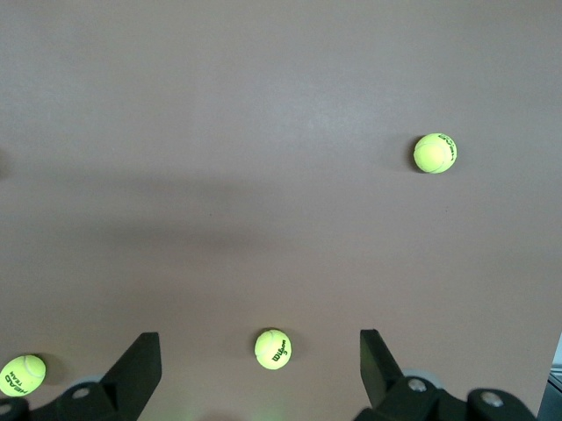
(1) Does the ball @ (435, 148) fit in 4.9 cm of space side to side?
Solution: no
